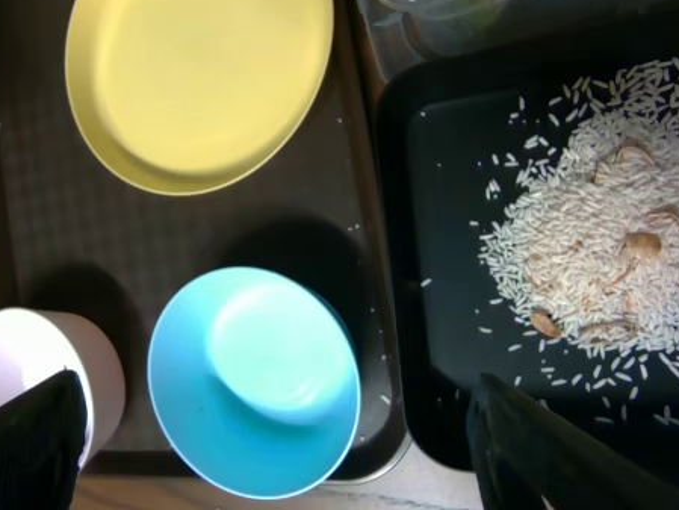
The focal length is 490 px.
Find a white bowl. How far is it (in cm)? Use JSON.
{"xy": [27, 344], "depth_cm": 34.3}
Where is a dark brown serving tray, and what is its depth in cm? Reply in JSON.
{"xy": [99, 245], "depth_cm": 34.5}
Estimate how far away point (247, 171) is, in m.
0.283
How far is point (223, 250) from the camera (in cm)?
30.8
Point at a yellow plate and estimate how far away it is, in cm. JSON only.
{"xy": [200, 40], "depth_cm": 30.9}
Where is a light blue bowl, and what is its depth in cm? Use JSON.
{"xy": [253, 374], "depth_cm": 29.5}
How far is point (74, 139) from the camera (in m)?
0.352
